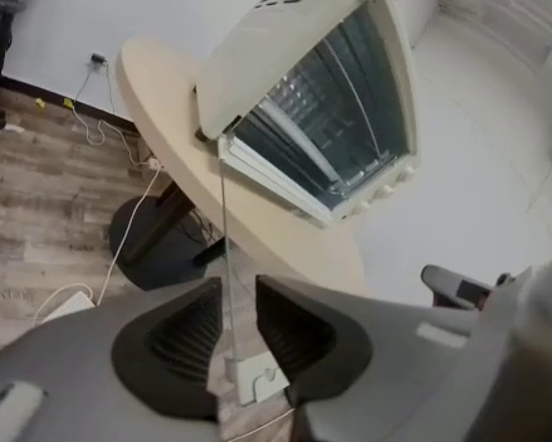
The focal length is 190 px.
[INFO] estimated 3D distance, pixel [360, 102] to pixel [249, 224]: 24.2cm
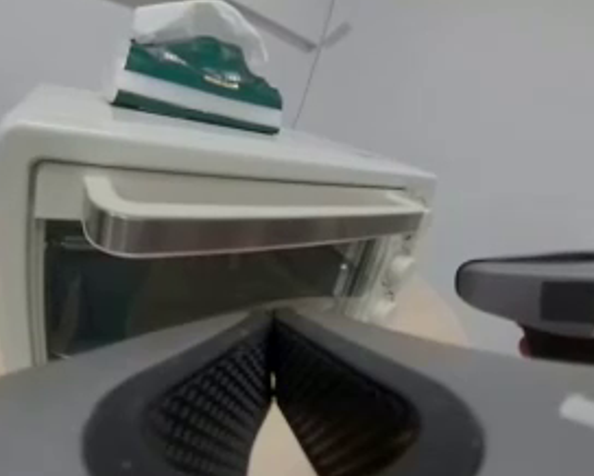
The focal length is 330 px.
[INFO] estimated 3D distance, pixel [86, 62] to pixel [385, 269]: 116.9cm
